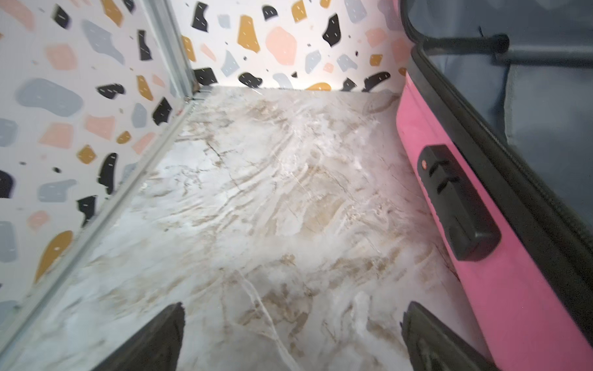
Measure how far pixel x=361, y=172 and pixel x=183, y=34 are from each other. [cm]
About 40.9 centimetres

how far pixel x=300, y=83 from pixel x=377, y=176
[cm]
About 27.3 centimetres

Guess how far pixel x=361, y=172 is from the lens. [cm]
About 27.2 centimetres

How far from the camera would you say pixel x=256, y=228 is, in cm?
About 22.2 centimetres

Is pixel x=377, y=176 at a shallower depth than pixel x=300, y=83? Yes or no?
Yes

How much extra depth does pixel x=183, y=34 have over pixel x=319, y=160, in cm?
About 12.6 centimetres

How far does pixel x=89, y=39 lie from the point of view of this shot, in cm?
About 28.3 centimetres

